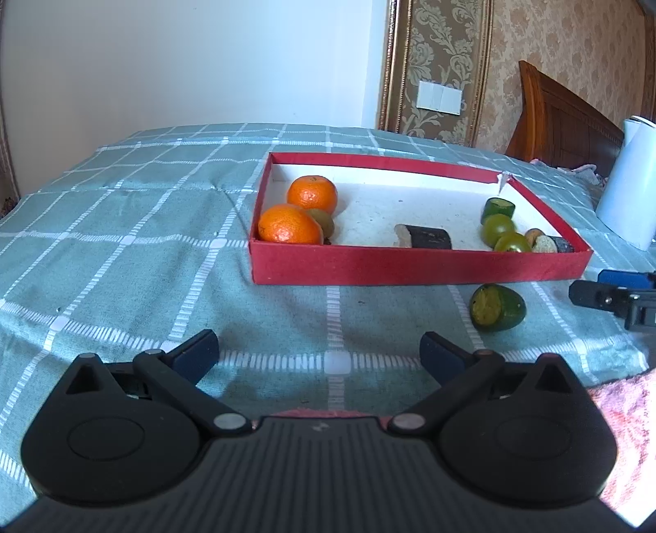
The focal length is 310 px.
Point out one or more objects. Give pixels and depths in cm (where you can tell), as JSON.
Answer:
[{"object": "wooden headboard", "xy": [566, 123]}, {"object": "cut green fruit", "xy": [497, 308], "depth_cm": 15.8}, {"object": "shallow red box", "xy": [414, 267], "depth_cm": 19.0}, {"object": "kiwi", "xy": [322, 219]}, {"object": "white cylinder", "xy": [632, 185]}, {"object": "pink towel", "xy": [627, 431]}]

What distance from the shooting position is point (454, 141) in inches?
35.83

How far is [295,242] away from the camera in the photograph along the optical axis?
0.18 meters

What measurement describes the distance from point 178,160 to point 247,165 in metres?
0.11

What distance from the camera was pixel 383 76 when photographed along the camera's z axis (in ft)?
2.40

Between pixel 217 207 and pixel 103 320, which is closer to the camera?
pixel 103 320

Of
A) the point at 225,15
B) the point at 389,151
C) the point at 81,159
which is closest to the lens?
the point at 389,151

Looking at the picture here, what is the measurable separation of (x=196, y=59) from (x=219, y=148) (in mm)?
456

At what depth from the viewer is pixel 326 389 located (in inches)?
5.36

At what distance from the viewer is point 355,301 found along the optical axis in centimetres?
18.9

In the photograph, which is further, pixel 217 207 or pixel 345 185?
pixel 345 185

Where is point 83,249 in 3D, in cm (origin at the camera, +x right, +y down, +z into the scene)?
(-20.8, -0.9, 21.0)

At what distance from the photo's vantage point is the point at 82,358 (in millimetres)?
76

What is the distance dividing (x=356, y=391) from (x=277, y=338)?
0.05 meters

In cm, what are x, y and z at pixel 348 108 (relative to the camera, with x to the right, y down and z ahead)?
(8.9, -45.6, 85.0)

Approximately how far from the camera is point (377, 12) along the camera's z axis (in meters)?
0.66

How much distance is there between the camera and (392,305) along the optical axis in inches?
7.38

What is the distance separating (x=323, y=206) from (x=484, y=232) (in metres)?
0.15
